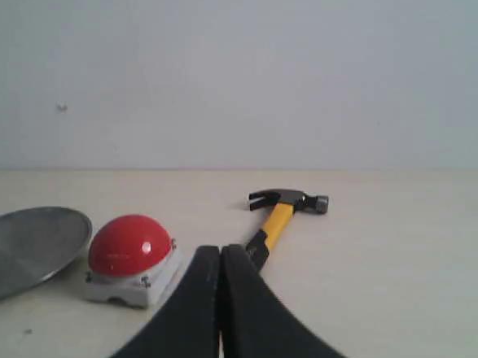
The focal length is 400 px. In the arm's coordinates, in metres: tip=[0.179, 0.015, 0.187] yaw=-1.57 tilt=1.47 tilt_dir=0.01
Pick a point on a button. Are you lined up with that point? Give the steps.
Button: pixel (129, 246)
Where the gripper would land if lowered vertically: below the picture
Error right in the picture ≈ -0.105 m
Error up in the picture ≈ 0.249 m
Picture right, in the arm's axes = (cos(yaw), sin(yaw)) = (cos(-1.57), sin(-1.57)) = (0.001, -1.000)
Picture up, in the arm's axes = (-sin(yaw), cos(yaw)) = (1.000, 0.001)
Move = error right · picture right + error up · picture up = -0.105 · (0.001, -1.000) + 0.249 · (1.000, 0.001) = (0.249, 0.105) m
Goal = tip + move = (0.179, 0.015) + (0.249, 0.105) = (0.428, 0.120) m
Length of the move = √(0.249² + 0.105²) = 0.270 m
Lined up (within 0.02 m)? 0.270 ≥ 0.02, so no
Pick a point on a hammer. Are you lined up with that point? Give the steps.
Hammer: pixel (280, 220)
Where the gripper would land if lowered vertically: below the picture
Error right in the picture ≈ 0.067 m
Error up in the picture ≈ 0.339 m
Picture right, in the arm's axes = (cos(yaw), sin(yaw)) = (cos(-1.57), sin(-1.57)) = (0.001, -1.000)
Picture up, in the arm's axes = (-sin(yaw), cos(yaw)) = (1.000, 0.001)
Move = error right · picture right + error up · picture up = 0.067 · (0.001, -1.000) + 0.339 · (1.000, 0.001) = (0.339, -0.067) m
Goal = tip + move = (0.179, 0.015) + (0.339, -0.067) = (0.518, -0.052) m
Length of the move = √(0.339² + (-0.067)²) = 0.346 m
Lined up (within 0.02 m)? 0.346 ≥ 0.02, so no
